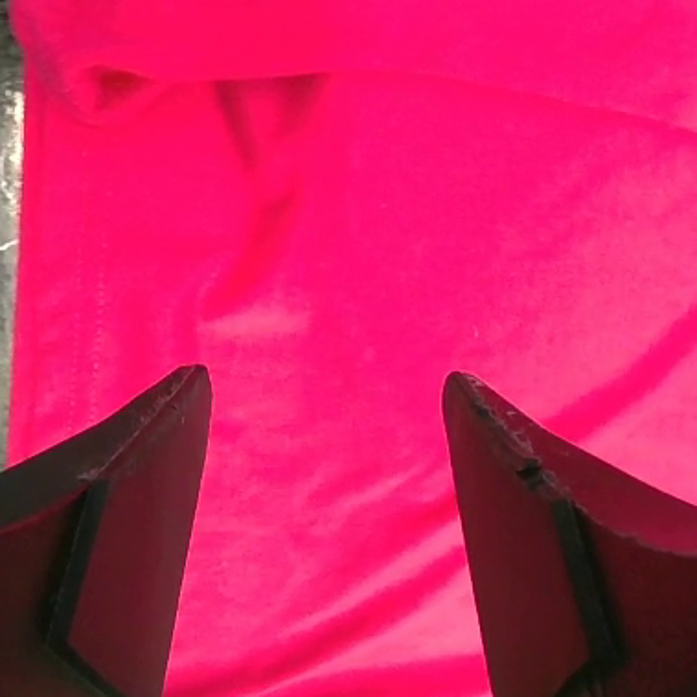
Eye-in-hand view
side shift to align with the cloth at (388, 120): 1.7 centimeters to the right.
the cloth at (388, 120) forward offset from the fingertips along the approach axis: 9.5 centimeters.
